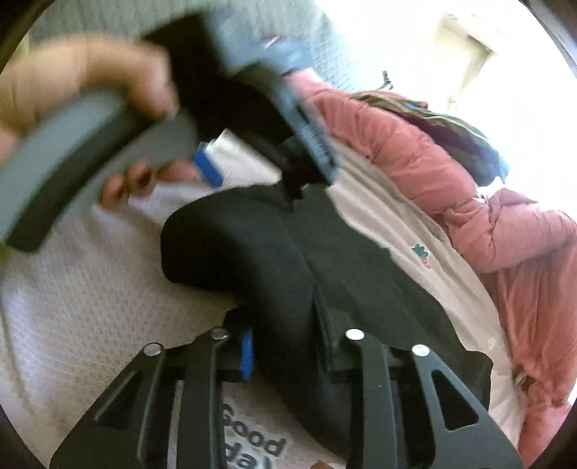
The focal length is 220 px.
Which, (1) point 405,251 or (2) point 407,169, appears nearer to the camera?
(1) point 405,251

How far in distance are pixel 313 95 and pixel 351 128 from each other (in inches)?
9.15

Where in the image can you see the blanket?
(83, 299)

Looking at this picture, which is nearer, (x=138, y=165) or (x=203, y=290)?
(x=138, y=165)

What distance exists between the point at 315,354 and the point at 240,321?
0.117 feet

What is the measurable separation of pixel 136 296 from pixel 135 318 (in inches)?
0.51

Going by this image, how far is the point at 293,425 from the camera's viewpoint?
0.086m

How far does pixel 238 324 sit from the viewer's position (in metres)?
0.089

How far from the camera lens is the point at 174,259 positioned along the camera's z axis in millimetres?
108

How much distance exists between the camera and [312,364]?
84mm

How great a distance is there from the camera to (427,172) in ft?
1.337

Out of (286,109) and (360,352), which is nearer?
(360,352)

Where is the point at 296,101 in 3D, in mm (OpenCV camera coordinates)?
(5, -74, 105)

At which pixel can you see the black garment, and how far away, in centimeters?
(267, 252), 10.9 centimeters

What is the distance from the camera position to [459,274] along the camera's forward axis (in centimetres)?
37.0

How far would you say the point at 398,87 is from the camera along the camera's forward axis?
164.7 cm

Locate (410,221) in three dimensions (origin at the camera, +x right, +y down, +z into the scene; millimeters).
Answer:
(260, -33, 413)

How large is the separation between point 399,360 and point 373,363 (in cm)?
1.7

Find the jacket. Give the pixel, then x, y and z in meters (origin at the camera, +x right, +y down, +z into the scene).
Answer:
[450,173], at (0.380, -0.148, 0.394)

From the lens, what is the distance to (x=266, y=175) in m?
0.274
